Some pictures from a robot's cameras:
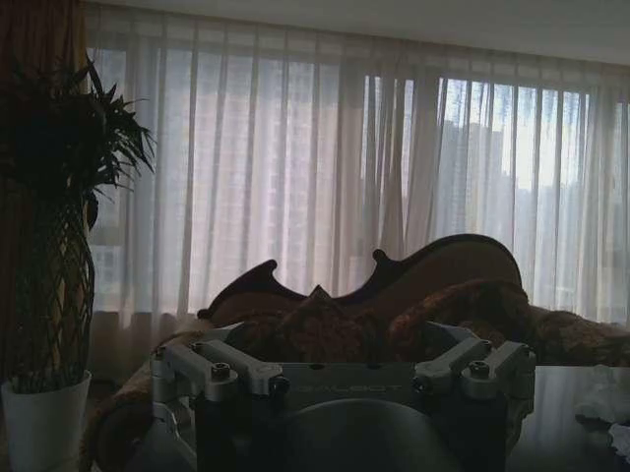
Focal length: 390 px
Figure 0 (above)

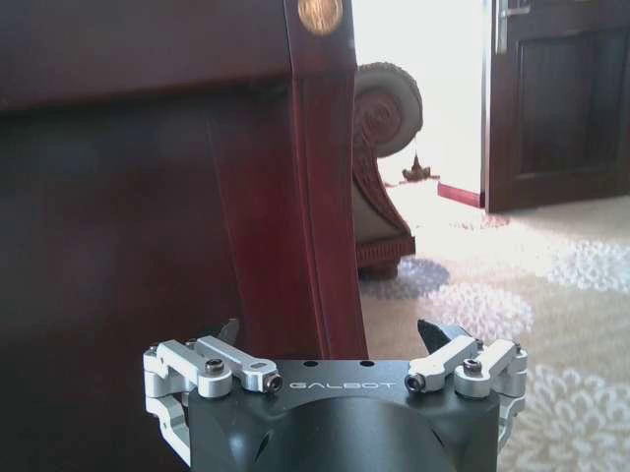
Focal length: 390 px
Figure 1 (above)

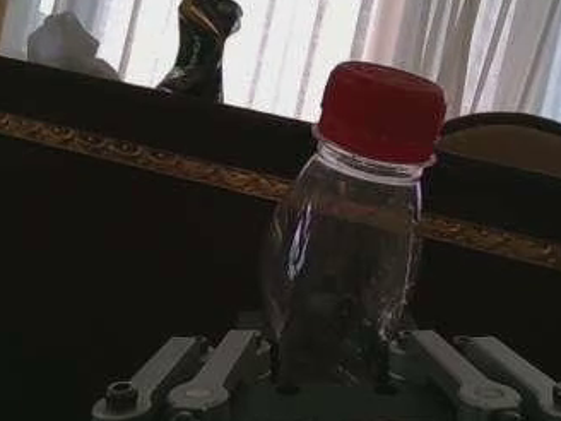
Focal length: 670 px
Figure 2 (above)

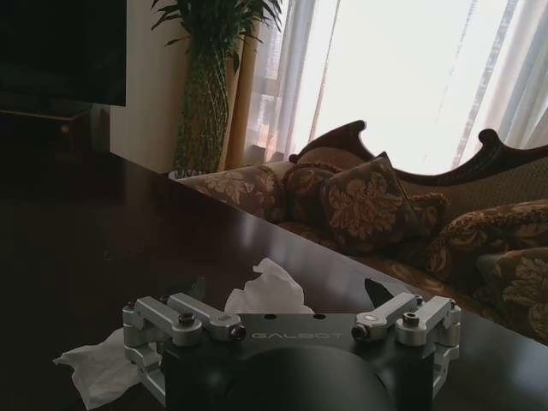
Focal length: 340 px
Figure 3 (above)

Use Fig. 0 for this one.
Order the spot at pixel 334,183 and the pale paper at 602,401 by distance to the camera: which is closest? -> pale paper at 602,401
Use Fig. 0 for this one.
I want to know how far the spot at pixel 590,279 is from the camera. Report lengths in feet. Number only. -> 9.2
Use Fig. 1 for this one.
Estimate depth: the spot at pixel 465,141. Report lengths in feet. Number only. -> 6.8
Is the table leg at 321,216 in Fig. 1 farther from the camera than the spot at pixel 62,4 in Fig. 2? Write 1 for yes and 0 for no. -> 0
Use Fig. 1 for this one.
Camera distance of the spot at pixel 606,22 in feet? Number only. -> 5.6
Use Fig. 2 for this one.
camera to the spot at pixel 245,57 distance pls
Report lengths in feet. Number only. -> 8.8
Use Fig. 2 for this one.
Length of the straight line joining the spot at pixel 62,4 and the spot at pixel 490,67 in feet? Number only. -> 5.9
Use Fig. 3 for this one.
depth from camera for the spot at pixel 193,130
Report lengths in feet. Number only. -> 6.8
